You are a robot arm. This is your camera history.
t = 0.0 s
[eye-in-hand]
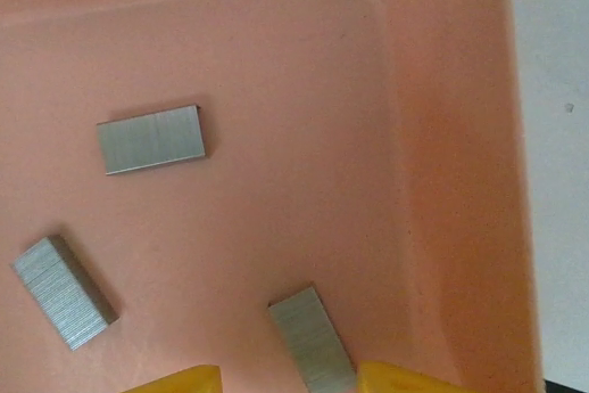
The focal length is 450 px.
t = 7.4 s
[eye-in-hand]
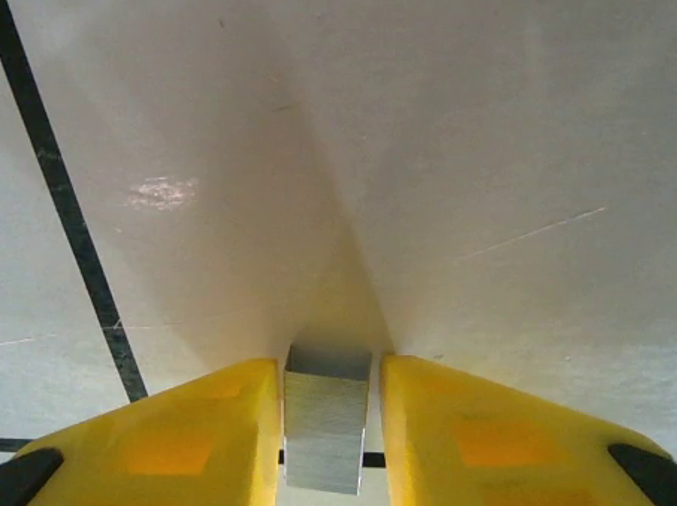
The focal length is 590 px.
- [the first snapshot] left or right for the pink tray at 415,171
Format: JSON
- {"answer": "right"}
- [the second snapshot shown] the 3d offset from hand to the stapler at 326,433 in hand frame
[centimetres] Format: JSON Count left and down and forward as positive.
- {"left_cm": 0.1, "down_cm": 0.8, "forward_cm": -0.2}
